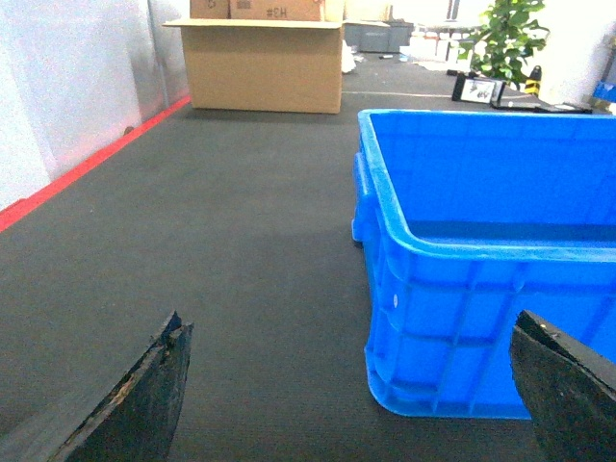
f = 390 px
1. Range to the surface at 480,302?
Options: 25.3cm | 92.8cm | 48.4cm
25.3cm
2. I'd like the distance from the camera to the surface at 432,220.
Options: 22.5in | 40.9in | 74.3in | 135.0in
22.5in
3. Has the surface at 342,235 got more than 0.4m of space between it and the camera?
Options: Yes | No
Yes
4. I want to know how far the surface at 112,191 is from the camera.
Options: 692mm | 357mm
692mm
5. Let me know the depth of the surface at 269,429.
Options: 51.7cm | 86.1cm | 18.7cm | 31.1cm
31.1cm
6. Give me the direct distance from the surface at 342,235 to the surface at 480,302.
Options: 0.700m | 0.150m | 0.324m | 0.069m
0.324m
